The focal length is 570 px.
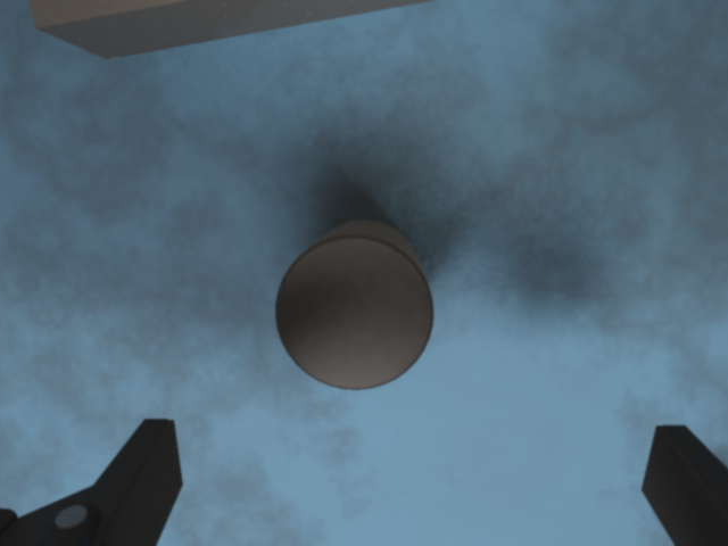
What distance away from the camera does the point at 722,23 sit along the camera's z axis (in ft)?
0.55

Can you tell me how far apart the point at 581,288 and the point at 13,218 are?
7.20 inches

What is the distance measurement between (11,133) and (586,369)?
19.7 cm

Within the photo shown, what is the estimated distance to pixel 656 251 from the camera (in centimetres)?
17.7

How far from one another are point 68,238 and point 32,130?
0.115ft

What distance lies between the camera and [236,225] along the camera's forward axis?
0.18 m

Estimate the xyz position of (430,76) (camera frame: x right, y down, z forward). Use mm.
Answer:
(20, -59, 172)

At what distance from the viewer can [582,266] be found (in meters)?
0.18

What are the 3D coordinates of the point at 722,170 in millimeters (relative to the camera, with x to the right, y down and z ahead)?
(109, -31, 173)

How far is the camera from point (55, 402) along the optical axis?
0.19 m

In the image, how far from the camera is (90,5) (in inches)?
5.47

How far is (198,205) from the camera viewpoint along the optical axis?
0.18m

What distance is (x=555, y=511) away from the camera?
0.19 meters

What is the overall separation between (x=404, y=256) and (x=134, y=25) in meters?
0.09
